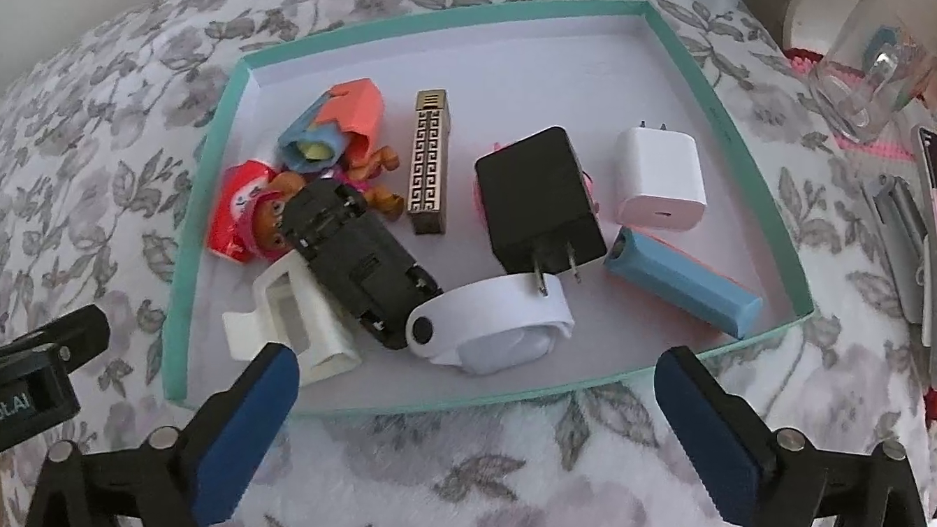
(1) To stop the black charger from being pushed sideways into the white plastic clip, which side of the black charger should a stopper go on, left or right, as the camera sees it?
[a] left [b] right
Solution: [a]
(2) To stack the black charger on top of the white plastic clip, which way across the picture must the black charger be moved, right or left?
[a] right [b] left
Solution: [b]
